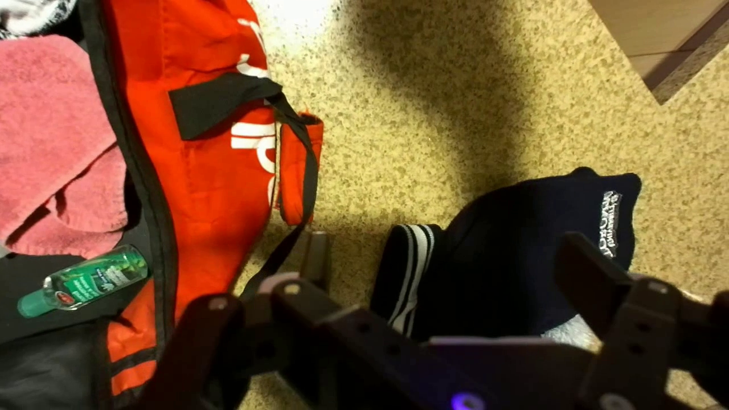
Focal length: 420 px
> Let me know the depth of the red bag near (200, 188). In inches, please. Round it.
13in
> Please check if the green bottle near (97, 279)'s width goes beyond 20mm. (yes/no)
Yes
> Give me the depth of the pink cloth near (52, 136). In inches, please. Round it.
13in
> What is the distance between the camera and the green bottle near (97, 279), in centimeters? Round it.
39cm
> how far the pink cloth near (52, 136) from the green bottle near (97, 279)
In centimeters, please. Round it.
14cm
